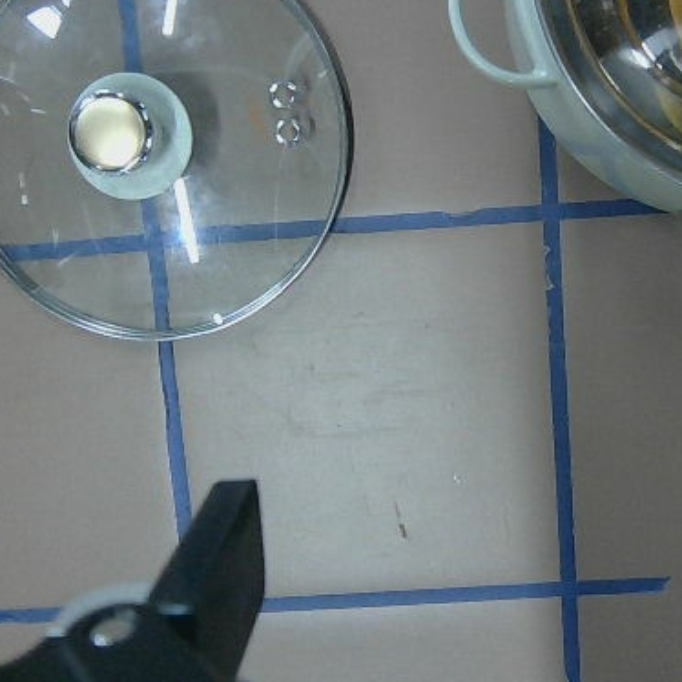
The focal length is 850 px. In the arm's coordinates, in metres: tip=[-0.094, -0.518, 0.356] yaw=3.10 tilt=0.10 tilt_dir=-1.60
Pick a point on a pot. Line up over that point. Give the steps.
Pot: at (599, 68)
Going straight down, the gripper lands at: (488, 297)
Offset right in the image ≈ 0.047 m
Offset up in the image ≈ 0.113 m
Image right, in the arm's axes = (cos(yaw), sin(yaw)) = (cos(3.10), sin(3.10)) = (-0.999, 0.042)
Image up, in the arm's axes = (-sin(yaw), cos(yaw)) = (-0.042, -0.999)
Move = offset right × image right + offset up × image up = 0.047 × (-0.999, 0.042) + 0.113 × (-0.042, -0.999) = (-0.052, -0.111) m
Goal = tip + move = (-0.094, -0.518) + (-0.052, -0.111) = (-0.146, -0.629) m
Length of the move = √((-0.052)² + (-0.111)²) = 0.123 m
Lined up already (within 0.02 m)? 0.123 ≥ 0.02, so no
